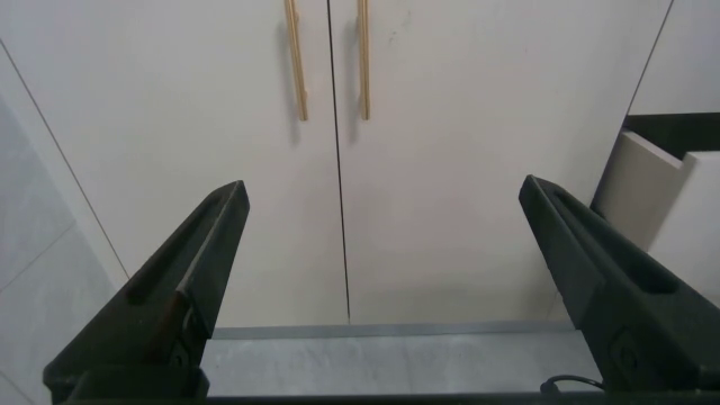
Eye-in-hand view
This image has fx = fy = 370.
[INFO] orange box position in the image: No orange box in this image.
